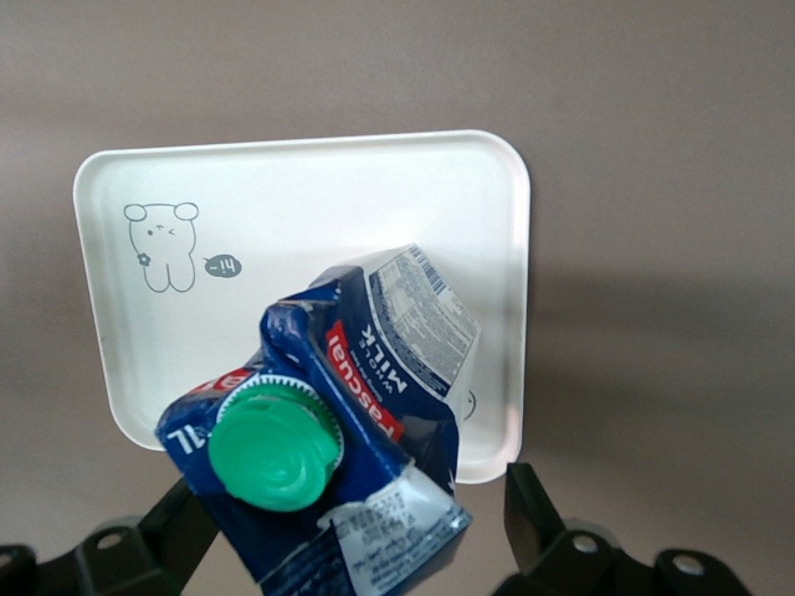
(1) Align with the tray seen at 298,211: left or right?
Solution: left
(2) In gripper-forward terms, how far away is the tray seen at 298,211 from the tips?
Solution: approx. 16.2 cm
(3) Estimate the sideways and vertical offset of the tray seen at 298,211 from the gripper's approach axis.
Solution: left: 5.4 cm and up: 9.9 cm
